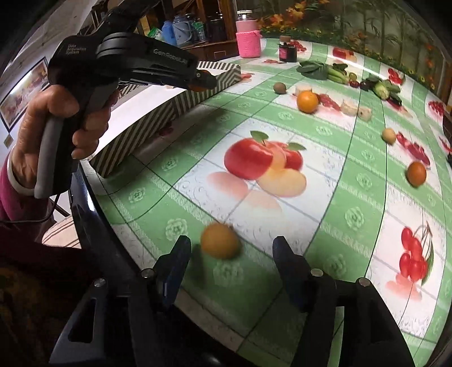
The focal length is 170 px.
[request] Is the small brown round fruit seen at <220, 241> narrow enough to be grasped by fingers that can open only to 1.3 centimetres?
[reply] no
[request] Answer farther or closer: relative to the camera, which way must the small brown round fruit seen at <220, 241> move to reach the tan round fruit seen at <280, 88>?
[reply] farther
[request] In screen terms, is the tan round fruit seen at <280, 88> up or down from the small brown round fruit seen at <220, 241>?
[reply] up
